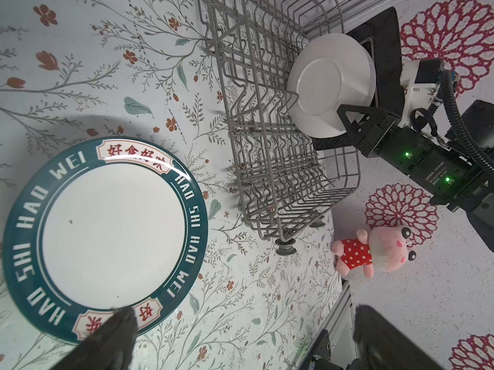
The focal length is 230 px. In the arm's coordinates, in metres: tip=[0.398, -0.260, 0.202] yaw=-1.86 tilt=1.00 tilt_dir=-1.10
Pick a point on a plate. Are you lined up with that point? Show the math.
Plate: pixel (105, 234)
Spot straight below the gripper: (105, 266)
Offset right in the picture ≈ -0.002 m
Offset up in the picture ≈ 0.028 m
Picture right, in the arm's axes = (cos(yaw), sin(yaw)) = (cos(-1.86), sin(-1.86)) = (-0.285, -0.958)
Picture up, in the arm's axes = (-sin(yaw), cos(yaw)) = (0.958, -0.285)
Move = offset right · picture right + offset up · picture up = -0.002 · (-0.285, -0.958) + 0.028 · (0.958, -0.285) = (0.027, -0.006) m
Target = tip + move = (0.398, -0.260) + (0.027, -0.006) = (0.425, -0.266) m
Distance to move = √(0.027² + (-0.006)²) = 0.028 m
Lined up (within 0.02 m)? 0.028 ≥ 0.02, so no
